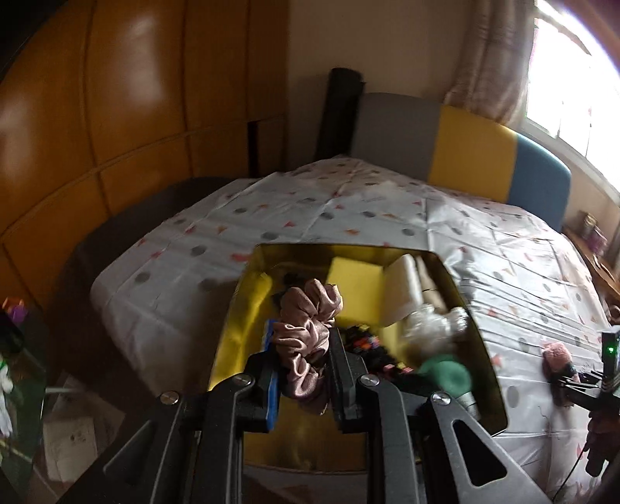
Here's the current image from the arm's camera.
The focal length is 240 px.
Input: the depth at the spot at <365, 106> in mm? Leave out the unit.
Output: 870
Input: I'm trying to tell which is farther from the camera, the spot at <467, 370> or the open gold-lined box at <248, 310>.
Output: open gold-lined box at <248, 310>
Input: How far away does the dusty-pink satin scrunchie at <306, 330> sit from the point where this was shot in mm? Leave out the unit.
Output: 98
Input: Depth ordering question: the spot at <242, 413> in front of the spot at <392, 344> relative to the camera?
Output: Yes
Input: Tell me the distance from the viewpoint to the spot at <123, 178>. In mm, please. Leave out the unit.
Output: 560
